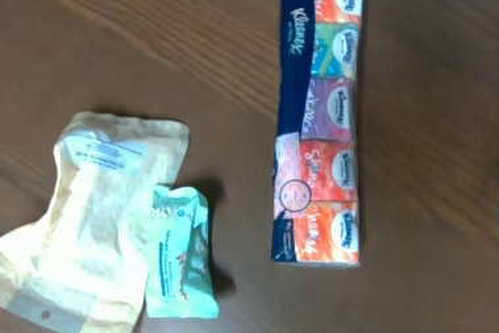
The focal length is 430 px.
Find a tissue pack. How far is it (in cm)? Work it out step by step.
Location: (317, 121)
Edge pixels: (278, 119), (356, 121)
Size in the image = sqrt((356 - 278)**2 + (121 - 119)**2) = 78 px
Physical size ~ 6.8 cm
Depth = focal length * physical size / size in the image = 430 * 6.8 / 78 = 37.5 cm
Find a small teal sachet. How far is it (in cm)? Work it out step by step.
Location: (179, 252)
Edge pixels: (179, 187), (181, 317)
Size in the image = sqrt((181 - 179)**2 + (317 - 187)**2) = 130 px
Physical size ~ 12.1 cm
Depth = focal length * physical size / size in the image = 430 * 12.1 / 130 = 40.0 cm
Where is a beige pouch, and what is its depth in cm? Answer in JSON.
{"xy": [80, 233], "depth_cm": 39.5}
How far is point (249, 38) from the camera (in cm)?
44.8
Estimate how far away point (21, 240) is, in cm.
39.1
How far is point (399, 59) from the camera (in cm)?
43.4
